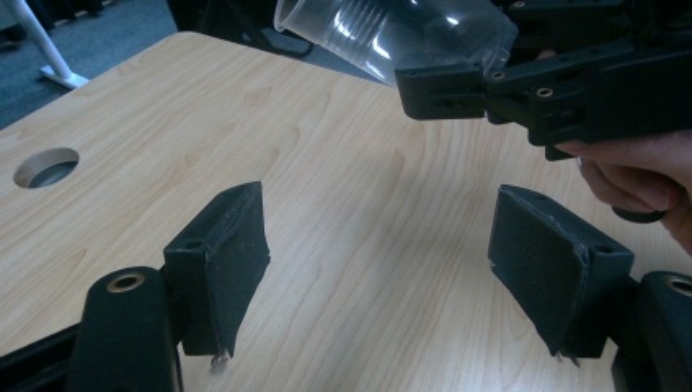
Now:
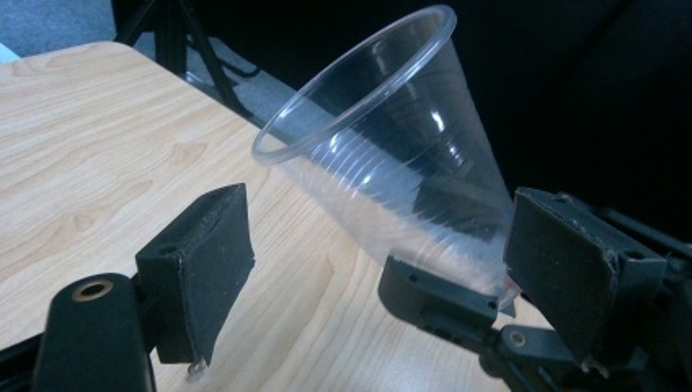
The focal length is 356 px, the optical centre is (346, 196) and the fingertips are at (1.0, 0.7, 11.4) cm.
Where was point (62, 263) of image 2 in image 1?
[184, 190]
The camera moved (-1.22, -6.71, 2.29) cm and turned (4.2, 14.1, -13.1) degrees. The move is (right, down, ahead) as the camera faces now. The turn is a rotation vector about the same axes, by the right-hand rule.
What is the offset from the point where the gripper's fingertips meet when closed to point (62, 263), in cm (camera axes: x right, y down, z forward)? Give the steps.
Match in image 1: (184, 190)
Lens distortion: small
Without the rotation = (184, 190) rotated by (-4.2, -14.1, 13.1) degrees = (67, 164)
Parallax in y = 164 - 263 = -99 px
Pixels from centre = 164 - 196 = -32 px
Depth = (focal length × move down - pixels from centre × move ahead) / parallax = (356 × (-6.71) - (-32) × 2.29) / (-99) = (-2388.76 - (-73.28)) / (-99) = -2315.48 / (-99) = 23.4 cm
Right of the camera ≈ -18.9 cm
Down from the camera ≈ 4.5 cm
Offset = (right, down, depth) - fingertips = (-18.9, 4.5, 23.4) - (1.0, 0.7, 11.4) = (-19.9, 3.8, 12.0) cm
Between the fingers? no
